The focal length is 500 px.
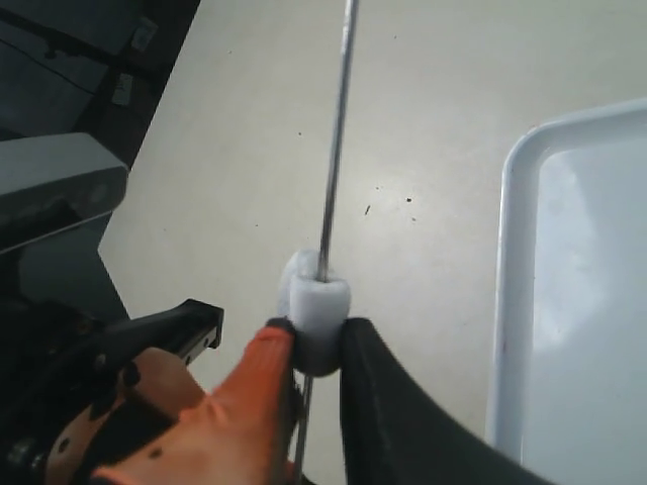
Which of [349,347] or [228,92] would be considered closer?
[349,347]

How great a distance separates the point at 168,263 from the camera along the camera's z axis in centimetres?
65.5

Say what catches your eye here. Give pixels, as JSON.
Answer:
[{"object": "skewer", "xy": [335, 152]}]

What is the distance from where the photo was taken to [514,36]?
344 millimetres

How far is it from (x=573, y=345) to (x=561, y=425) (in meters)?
0.04

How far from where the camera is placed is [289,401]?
101 mm

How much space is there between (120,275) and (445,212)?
58.0 cm

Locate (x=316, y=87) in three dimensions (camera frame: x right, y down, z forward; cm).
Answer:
(-0.5, -13.5, 50.5)

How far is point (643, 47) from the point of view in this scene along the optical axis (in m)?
0.28

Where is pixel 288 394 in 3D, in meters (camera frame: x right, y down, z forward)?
(-0.007, 0.035, 0.100)

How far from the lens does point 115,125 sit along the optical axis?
67.43 inches

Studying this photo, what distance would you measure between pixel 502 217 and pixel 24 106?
1.74 metres

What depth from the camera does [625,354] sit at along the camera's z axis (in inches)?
9.75

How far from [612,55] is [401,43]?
177 mm

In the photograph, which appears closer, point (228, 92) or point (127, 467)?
point (127, 467)

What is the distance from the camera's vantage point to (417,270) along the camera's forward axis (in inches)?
13.97

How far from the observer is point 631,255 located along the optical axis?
257 millimetres

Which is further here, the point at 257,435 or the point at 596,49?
the point at 596,49
